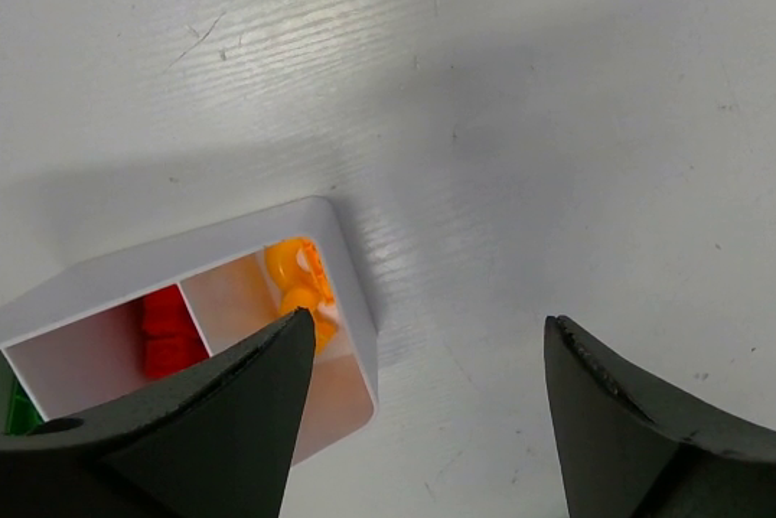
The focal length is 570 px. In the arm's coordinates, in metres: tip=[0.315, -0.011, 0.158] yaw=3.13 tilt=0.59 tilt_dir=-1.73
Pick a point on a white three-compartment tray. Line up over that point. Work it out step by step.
White three-compartment tray: at (39, 326)
Spot straight below the gripper: (412, 206)
Error right in the image ≈ -0.127 m
Error up in the image ≈ -0.016 m
Image right, in the arm's axes = (cos(yaw), sin(yaw)) = (cos(3.13), sin(3.13)) = (-1.000, 0.012)
Image up, in the arm's axes = (-sin(yaw), cos(yaw)) = (-0.012, -1.000)
Move = error right × image right + error up × image up = -0.127 × (-1.000, 0.012) + (-0.016) × (-0.012, -1.000) = (0.127, 0.014) m
Target = tip + move = (0.315, -0.011) + (0.127, 0.014) = (0.442, 0.003) m
Length of the move = √(0.127² + 0.014²) = 0.128 m
Lined up before the move (within 0.02 m)? 0.128 ≥ 0.02, so no
